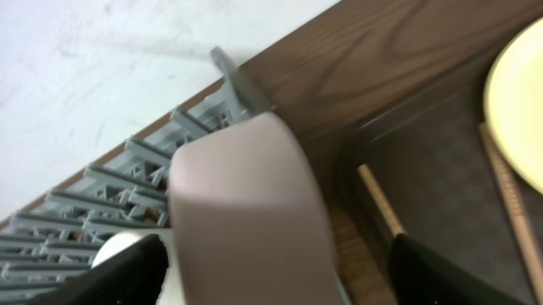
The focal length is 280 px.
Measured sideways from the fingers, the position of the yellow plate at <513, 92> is 19 centimetres to the right.
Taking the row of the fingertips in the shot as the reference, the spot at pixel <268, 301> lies below it.
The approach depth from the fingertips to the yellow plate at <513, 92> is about 14 centimetres.
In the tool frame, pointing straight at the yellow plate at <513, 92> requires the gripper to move up.
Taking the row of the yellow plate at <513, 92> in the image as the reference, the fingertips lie below it.
